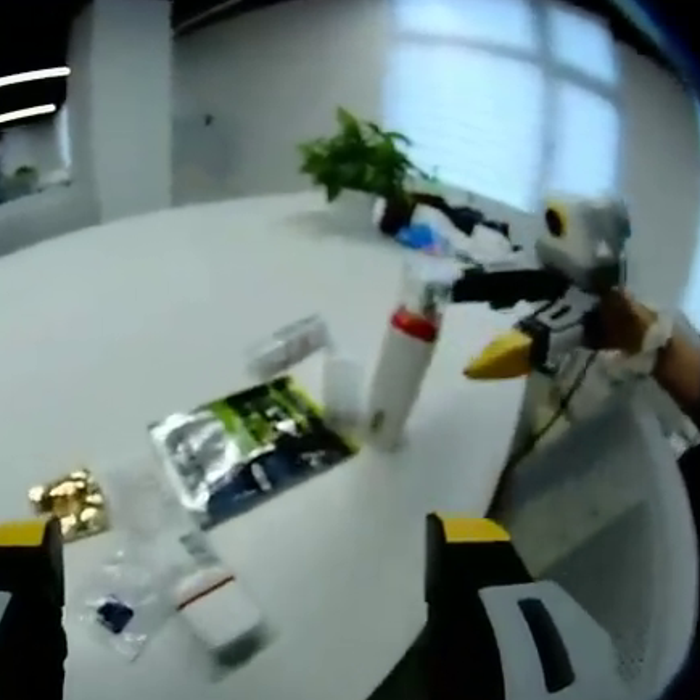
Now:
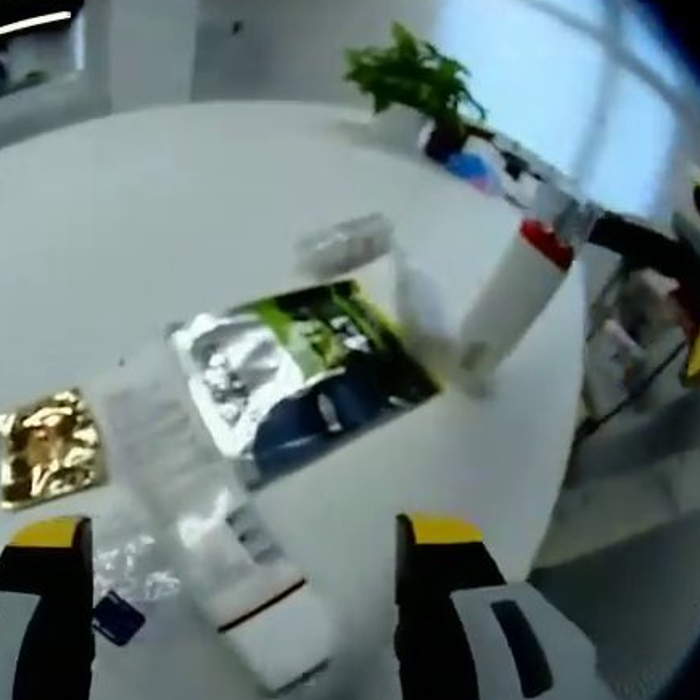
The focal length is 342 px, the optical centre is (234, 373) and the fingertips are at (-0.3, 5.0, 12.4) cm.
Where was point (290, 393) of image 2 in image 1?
[233, 466]
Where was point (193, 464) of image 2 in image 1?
[165, 514]
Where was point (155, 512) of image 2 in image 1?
[140, 541]
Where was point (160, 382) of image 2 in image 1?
[141, 463]
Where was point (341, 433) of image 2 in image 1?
[271, 490]
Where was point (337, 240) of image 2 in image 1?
[276, 346]
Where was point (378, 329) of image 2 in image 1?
[306, 411]
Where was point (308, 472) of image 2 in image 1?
[246, 516]
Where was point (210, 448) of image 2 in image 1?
[176, 503]
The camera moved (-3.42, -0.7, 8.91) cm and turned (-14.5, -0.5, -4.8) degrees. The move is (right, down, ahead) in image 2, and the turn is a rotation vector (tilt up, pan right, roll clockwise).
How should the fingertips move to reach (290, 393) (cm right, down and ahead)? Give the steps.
Same point in image 1: (233, 466)
Lens distortion: small
Corrected for the turn = (233, 466) rotated by (14.5, 0.5, 4.8) degrees = (232, 377)
Parallax in x = 232 − 290 = -58 px
Pixels from centre = 232 − 234 = -2 px
Depth = (focal length × move right − pixels from centre × move ahead) / parallax = (342 × (-3.42) − (-2) × 8.91) / (-58) = (-1169.64 − (-17.82)) / (-58) = -1151.82 / (-58) = 19.9 cm
Right of the camera = (x − centre x) × depth / focal length = (290 − 234) × 19.9 / 342 = 3.3 cm
Down from the camera = (y − centre y) × depth / focal length = (393 − 373) × 19.9 / 342 = 1.2 cm
From the fingertips = (right, down, depth) − fingertips = (3.3, 1.2, 19.9) − (-0.3, 5.0, 12.4) = (3.6, -3.8, 7.5) cm
Between the fingers? no
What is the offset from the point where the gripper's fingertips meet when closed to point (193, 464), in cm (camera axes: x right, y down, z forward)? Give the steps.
Same point in image 1: (165, 514)
Lens distortion: too large to triangulate
Depth ≈ 14.6 cm
Right of the camera = (x − centre x) × depth / focal length = (193 − 234) × 14.6 / 342 = -1.8 cm
Down from the camera = (y − centre y) × depth / focal length = (464 − 373) × 14.6 / 342 = 3.9 cm
From the fingertips = (right, down, depth) − fingertips = (-1.8, 3.9, 14.6) − (-0.3, 5.0, 12.4) = (-1.5, -1.1, 2.2) cm
Between the fingers? no
